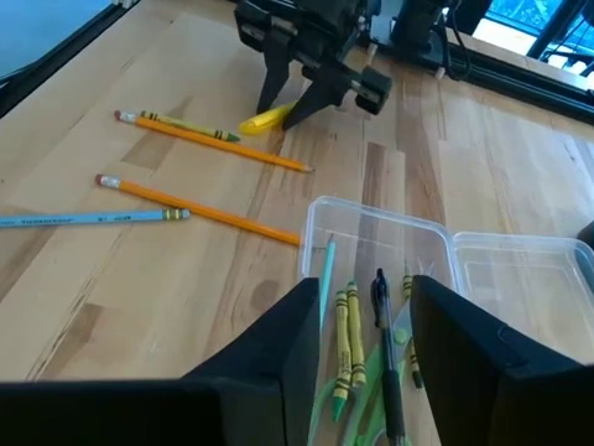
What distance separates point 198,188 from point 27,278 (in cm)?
13.5

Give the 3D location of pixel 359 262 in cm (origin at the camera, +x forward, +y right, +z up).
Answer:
(33.3, 5.3, -3.3)

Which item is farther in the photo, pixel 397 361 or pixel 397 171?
pixel 397 171

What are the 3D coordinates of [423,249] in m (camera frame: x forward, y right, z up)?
(0.353, 0.114, -0.024)

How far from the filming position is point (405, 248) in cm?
35.4

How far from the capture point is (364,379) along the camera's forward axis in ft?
0.82

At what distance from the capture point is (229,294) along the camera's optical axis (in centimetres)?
29.3

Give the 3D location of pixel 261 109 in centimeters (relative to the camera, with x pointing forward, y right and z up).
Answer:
(42.7, -3.6, 11.9)

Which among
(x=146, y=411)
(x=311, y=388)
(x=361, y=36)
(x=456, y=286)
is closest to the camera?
(x=146, y=411)

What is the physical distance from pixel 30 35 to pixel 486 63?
60.7 centimetres

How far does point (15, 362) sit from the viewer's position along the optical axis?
0.784 ft

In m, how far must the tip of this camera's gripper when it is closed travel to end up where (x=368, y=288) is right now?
0.22

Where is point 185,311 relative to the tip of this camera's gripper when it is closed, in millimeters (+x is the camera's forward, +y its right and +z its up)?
(170, -94, -41)

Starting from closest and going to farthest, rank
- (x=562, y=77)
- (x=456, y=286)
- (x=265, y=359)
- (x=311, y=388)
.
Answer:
1. (x=265, y=359)
2. (x=311, y=388)
3. (x=456, y=286)
4. (x=562, y=77)

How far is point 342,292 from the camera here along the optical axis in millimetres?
299

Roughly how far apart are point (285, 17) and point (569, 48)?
3361mm

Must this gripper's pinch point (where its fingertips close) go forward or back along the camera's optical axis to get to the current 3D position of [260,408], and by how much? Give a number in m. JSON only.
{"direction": "back", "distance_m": 0.059}

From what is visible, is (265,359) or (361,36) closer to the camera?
(265,359)

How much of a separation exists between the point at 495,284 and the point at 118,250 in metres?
0.32

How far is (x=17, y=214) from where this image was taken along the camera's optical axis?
0.974ft

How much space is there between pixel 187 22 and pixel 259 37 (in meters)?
0.14

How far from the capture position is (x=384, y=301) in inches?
12.14

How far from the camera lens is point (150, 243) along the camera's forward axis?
30.5 cm

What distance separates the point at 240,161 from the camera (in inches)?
14.92

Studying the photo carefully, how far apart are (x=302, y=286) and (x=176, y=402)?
0.207 feet

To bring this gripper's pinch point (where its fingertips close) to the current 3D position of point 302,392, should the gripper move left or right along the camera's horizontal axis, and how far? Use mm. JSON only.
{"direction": "left", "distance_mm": 18}

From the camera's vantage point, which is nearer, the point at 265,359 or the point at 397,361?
the point at 265,359
